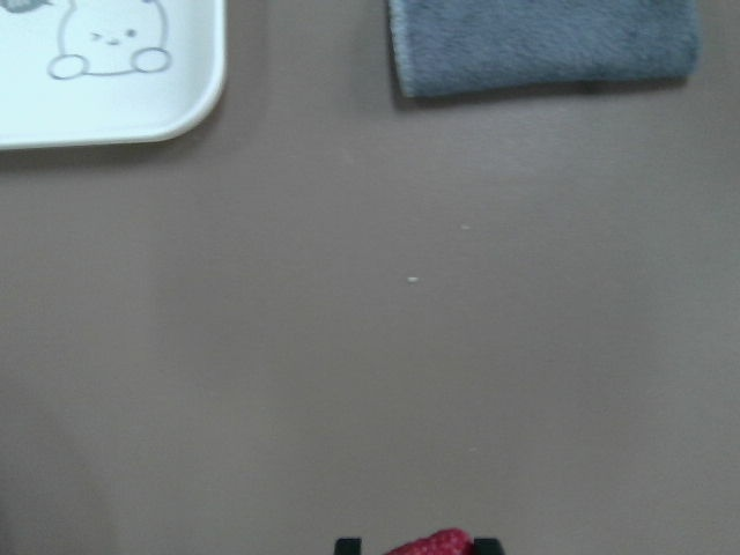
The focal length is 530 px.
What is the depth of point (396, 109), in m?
0.24
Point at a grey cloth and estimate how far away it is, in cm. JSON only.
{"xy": [544, 39], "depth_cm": 21.7}
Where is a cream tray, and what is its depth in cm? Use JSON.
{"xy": [105, 69], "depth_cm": 25.2}
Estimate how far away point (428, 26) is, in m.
0.22
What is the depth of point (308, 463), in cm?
22.6
